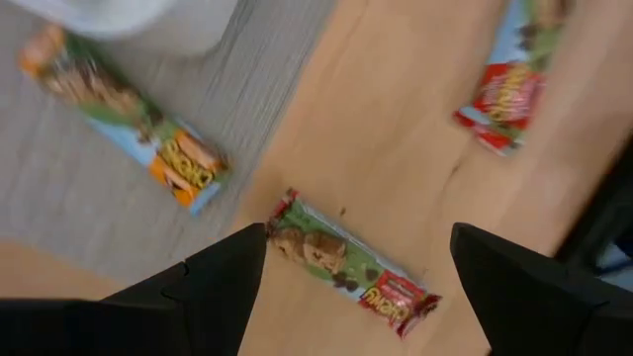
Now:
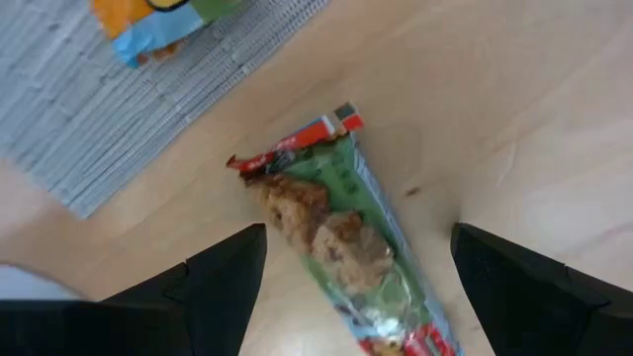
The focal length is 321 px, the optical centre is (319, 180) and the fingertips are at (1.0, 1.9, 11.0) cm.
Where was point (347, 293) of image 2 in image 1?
[334, 273]
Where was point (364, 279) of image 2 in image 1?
[337, 262]
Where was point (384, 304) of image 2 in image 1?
[353, 270]
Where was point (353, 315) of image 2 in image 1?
[345, 286]
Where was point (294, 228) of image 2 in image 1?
[292, 252]
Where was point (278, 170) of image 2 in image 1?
[273, 229]
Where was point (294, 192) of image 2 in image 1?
[284, 235]
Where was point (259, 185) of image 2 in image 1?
[269, 239]
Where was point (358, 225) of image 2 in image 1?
[319, 236]
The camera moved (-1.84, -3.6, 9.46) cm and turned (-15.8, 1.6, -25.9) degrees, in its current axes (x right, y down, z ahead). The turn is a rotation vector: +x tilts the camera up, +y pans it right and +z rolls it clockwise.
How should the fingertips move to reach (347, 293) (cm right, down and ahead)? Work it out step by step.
Same point in image 1: (334, 273)
Lens distortion: small
With the camera's turn undone = (334, 273) rotated by (15.8, -1.6, 25.9) degrees = (304, 180)
Parallax in y = 180 − 293 = -113 px
Pixels from centre = 180 − 180 = 0 px
Depth = (focal length × move down − pixels from centre × move ahead) ÷ parallax = (321 × (-3.6) − 0 × 9.46) ÷ (-113) = (-1155.6 − 0) ÷ (-113) = -1155.6 ÷ (-113) = 10.2 cm
Right of the camera = (x − centre x) × depth ÷ focal length = (347 − 319) × 10.2 ÷ 321 = 0.9 cm
Down from the camera = (y − centre y) × depth ÷ focal length = (293 − 180) × 10.2 ÷ 321 = 3.6 cm
Offset = (right, down, depth) − fingertips = (0.9, 3.6, 10.2) − (1.0, 1.9, 11.0) = (-0.1, 1.7, -0.8) cm
If I closed now, would that point be between the fingertips? maybe
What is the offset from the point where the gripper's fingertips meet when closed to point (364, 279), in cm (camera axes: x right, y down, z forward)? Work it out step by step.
Same point in image 1: (337, 262)
Lens distortion: small
With the camera's turn undone = (337, 262) rotated by (15.8, -1.6, 25.9) degrees = (311, 172)
Parallax in y = 172 − 279 = -107 px
Pixels from centre = 172 − 180 = -8 px
Depth = (focal length × move down − pixels from centre × move ahead) ÷ parallax = (321 × (-3.6) − (-8) × 9.46) ÷ (-107) = (-1155.6 − (-75.68)) ÷ (-107) = -1079.92 ÷ (-107) = 10.1 cm
Right of the camera = (x − centre x) × depth ÷ focal length = (364 − 319) × 10.1 ÷ 321 = 1.4 cm
Down from the camera = (y − centre y) × depth ÷ focal length = (279 − 180) × 10.1 ÷ 321 = 3.1 cm
Offset = (right, down, depth) − fingertips = (1.4, 3.1, 10.1) − (1.0, 1.9, 11.0) = (0.4, 1.2, -0.9) cm
If I closed now, would that point be between the fingertips? yes
